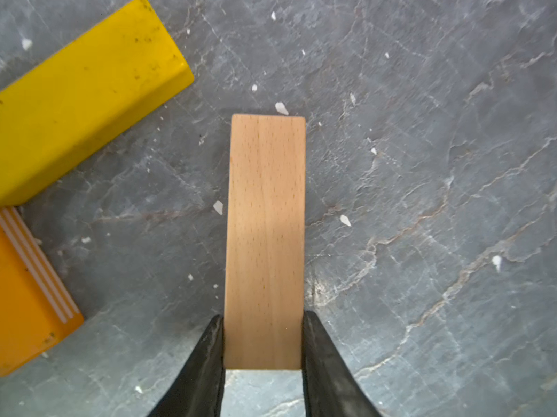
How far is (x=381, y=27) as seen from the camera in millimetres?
107

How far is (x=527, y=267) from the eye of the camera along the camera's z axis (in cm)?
12.5

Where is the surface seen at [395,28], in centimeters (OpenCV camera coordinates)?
(5.3, -7.8, 10.8)

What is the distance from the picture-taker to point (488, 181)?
0.392ft

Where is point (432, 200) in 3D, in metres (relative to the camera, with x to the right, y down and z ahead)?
(0.073, -0.004, 0.116)

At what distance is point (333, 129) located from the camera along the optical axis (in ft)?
0.352

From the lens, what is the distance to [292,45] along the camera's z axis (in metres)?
0.102

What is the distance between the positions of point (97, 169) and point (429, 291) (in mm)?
162

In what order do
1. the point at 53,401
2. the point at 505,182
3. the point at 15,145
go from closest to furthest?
the point at 15,145 → the point at 53,401 → the point at 505,182

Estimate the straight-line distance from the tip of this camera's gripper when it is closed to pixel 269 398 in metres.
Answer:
0.040

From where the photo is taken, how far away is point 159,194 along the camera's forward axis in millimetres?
99

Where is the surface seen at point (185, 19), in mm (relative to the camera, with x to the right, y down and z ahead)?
(-40, -76, 94)

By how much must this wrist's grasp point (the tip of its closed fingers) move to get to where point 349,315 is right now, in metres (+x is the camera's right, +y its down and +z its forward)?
(0.040, 0.000, 0.018)

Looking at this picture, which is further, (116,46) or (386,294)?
(386,294)

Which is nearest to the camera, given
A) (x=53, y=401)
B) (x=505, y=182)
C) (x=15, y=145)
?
(x=15, y=145)

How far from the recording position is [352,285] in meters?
0.114

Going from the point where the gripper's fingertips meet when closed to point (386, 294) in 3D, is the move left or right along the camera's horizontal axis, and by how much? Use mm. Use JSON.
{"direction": "right", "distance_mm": 57}

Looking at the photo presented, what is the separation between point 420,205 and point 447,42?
7.2cm

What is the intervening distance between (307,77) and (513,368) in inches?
6.66

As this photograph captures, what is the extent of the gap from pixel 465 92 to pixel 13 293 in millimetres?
208

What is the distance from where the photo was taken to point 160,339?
0.339ft

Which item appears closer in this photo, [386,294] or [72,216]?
[72,216]

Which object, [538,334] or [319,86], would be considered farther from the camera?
[538,334]

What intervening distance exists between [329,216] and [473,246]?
0.241 feet

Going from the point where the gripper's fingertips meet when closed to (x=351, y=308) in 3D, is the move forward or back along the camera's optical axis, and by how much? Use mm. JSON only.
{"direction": "forward", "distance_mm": 18}

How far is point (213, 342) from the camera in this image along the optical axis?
76 millimetres

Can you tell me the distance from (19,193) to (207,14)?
10.3 centimetres
